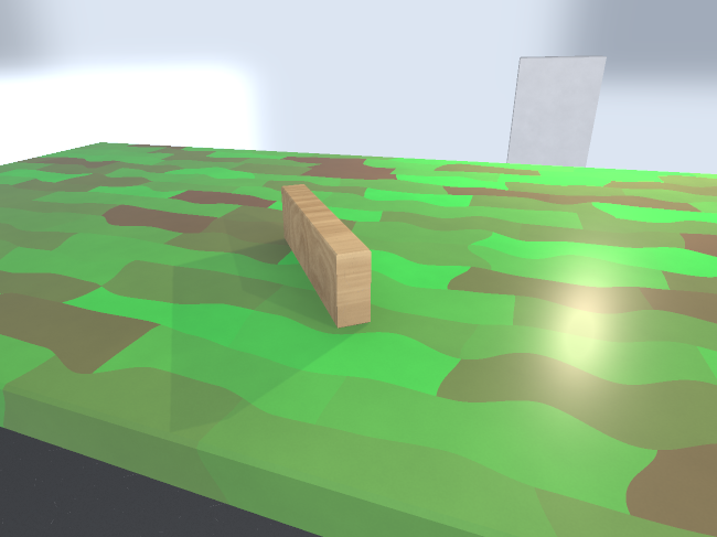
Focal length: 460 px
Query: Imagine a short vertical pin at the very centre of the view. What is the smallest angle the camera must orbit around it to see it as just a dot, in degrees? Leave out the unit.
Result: 64
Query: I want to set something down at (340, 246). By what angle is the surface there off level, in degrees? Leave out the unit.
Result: 1
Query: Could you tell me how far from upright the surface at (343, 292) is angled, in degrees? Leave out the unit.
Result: 0
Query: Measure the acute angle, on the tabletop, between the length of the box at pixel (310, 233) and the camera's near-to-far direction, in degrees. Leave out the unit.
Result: 21
